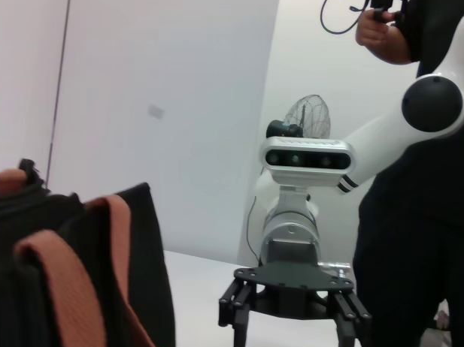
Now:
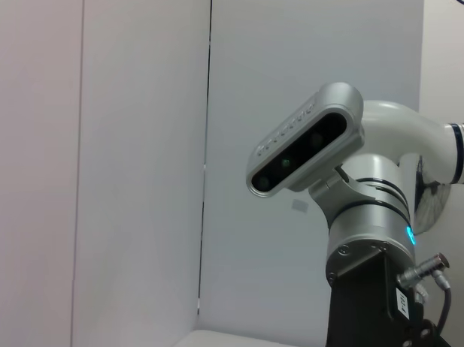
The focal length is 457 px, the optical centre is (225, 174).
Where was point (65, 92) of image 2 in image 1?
out of view
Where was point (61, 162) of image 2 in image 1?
out of view
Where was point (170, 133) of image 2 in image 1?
[16, 9]
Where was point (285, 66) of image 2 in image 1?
out of view
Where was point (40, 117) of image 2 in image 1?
out of view
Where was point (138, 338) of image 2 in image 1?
out of view
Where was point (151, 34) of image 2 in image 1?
out of view
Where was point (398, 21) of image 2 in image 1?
out of view
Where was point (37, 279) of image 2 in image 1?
out of view
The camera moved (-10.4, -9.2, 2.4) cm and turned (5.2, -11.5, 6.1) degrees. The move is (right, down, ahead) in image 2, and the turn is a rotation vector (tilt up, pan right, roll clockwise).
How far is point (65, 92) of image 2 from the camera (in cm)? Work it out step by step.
Same point in image 1: out of view, so can't triangulate
Estimated depth ≈ 52.7 cm
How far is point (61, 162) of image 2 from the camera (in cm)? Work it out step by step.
Same point in image 1: out of view, so can't triangulate
Estimated depth ≈ 52.8 cm
